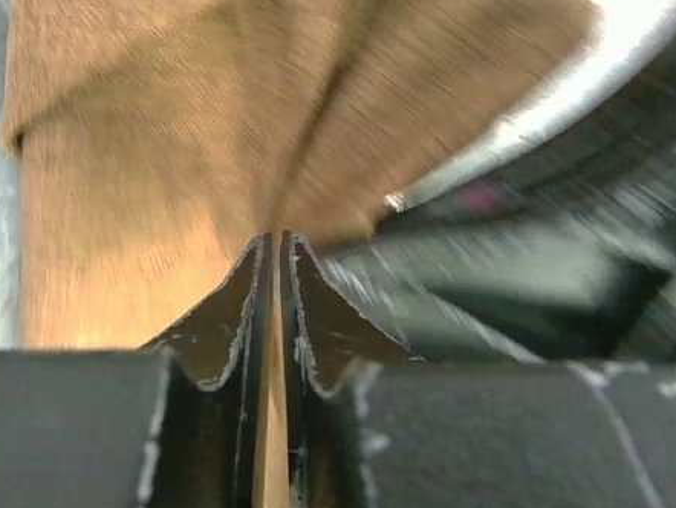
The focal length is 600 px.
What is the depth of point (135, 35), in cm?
14.5
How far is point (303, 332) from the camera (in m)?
0.09
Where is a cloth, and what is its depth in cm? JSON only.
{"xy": [262, 32], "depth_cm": 15.8}
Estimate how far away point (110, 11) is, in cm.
14.1
